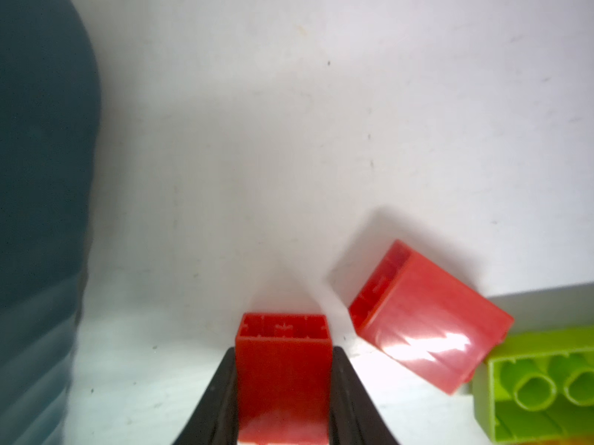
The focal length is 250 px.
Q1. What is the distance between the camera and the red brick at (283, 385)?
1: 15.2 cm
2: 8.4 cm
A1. 2: 8.4 cm

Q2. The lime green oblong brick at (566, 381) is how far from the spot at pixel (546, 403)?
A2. 1.0 cm

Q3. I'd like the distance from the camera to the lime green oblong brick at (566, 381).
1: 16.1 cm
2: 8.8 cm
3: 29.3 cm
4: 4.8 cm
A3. 2: 8.8 cm

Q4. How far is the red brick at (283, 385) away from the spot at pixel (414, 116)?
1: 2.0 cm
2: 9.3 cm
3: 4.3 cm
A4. 2: 9.3 cm

